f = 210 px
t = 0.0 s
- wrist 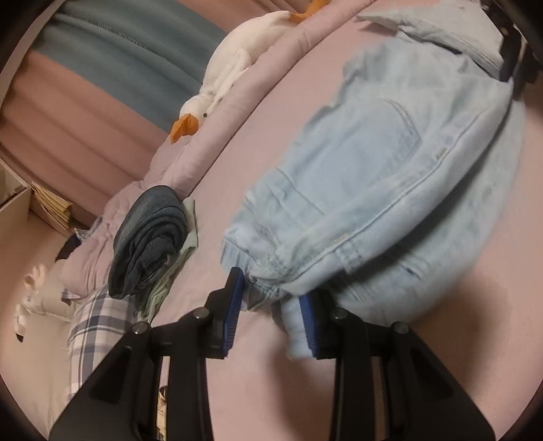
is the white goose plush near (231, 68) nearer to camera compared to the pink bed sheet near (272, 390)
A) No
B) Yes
A
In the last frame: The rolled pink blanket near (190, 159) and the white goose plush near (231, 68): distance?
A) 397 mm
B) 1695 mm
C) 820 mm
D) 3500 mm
A
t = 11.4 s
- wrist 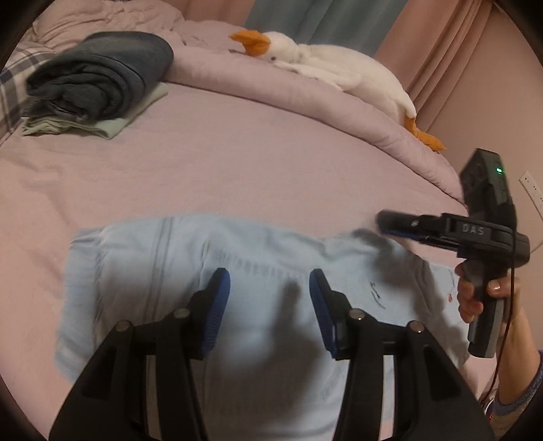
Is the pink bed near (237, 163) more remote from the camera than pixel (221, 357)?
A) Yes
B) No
A
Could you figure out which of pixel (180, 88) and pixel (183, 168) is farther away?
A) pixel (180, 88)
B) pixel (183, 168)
A
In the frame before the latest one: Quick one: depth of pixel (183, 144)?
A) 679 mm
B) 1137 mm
A
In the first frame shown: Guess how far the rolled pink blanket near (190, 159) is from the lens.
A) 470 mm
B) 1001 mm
A
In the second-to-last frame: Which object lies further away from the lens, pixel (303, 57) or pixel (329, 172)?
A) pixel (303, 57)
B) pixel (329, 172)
A
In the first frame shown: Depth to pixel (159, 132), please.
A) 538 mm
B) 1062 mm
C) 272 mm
B
